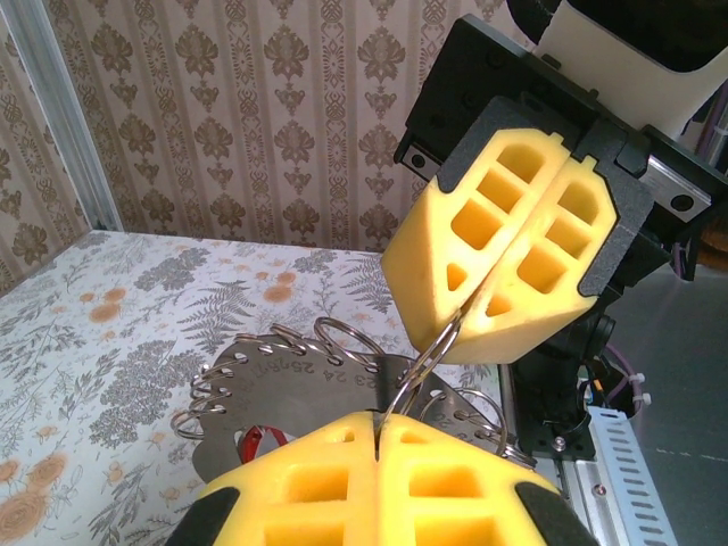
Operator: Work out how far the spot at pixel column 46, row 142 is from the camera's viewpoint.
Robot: 738 mm
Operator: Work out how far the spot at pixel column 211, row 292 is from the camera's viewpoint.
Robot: 652 mm
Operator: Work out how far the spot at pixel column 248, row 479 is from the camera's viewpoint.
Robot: 66 mm
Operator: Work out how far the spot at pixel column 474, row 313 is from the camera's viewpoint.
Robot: 101 mm
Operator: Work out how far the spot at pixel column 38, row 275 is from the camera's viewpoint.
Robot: 689 mm
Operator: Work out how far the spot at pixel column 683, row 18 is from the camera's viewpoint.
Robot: 106 mm
